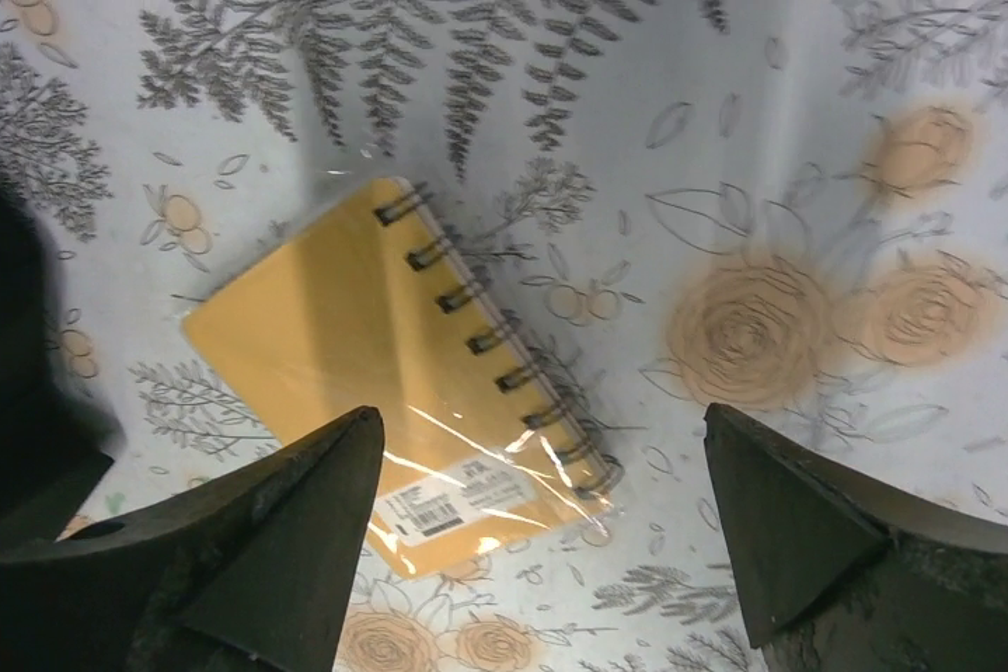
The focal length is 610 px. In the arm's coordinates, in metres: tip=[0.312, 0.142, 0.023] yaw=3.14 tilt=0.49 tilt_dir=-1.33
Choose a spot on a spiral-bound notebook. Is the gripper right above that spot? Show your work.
Spiral-bound notebook: at (355, 321)
Spot straight below the gripper: (548, 394)
Gap right in the image ~ -0.050 m
Gap up in the image ~ 0.018 m
Image right, in the arm's axes = (cos(yaw), sin(yaw)) = (cos(3.14), sin(3.14)) = (-1.000, 0.002)
Image up, in the arm's axes = (-sin(yaw), cos(yaw)) = (-0.002, -1.000)
Move = gap right * image right + gap up * image up = -0.050 * (-1.000, 0.002) + 0.018 * (-0.002, -1.000) = (0.050, -0.018) m
New position = tip + move = (0.312, 0.142) + (0.050, -0.018) = (0.362, 0.124) m
Length of the move = sqrt(0.050**2 + (-0.018)**2) = 0.053 m
Lined up (within 0.02 m)? 0.053 >= 0.02, so no
